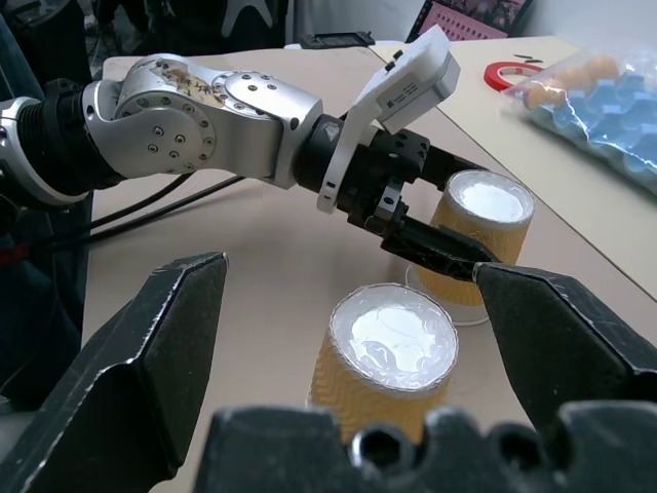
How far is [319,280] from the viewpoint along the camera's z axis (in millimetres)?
292

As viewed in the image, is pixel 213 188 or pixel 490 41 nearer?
pixel 213 188

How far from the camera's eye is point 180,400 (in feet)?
0.227

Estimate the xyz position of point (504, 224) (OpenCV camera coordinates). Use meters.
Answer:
(0.105, -0.012, 0.233)

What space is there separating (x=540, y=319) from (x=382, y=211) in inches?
6.05

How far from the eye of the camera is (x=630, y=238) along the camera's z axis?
35.2 cm

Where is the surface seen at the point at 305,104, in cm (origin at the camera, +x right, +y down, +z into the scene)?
(-1.0, -8.5, 24.3)

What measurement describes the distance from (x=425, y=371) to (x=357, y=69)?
0.532m

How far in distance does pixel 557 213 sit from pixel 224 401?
0.333 m

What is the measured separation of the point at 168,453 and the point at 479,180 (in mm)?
242

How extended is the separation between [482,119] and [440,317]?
0.411 metres

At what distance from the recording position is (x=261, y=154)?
0.806 ft

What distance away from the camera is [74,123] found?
0.235 meters

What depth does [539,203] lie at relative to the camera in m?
0.384

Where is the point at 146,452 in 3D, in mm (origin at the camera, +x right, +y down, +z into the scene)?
(-28, 33, 65)

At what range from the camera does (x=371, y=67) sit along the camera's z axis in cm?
60.0

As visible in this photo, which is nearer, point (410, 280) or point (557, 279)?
point (557, 279)

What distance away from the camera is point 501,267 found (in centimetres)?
9.3

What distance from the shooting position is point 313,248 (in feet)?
1.038

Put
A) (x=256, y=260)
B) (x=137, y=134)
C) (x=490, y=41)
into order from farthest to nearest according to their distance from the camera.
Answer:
(x=490, y=41) > (x=256, y=260) > (x=137, y=134)

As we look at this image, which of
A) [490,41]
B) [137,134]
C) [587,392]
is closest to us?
[587,392]

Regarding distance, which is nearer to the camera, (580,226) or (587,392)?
(587,392)
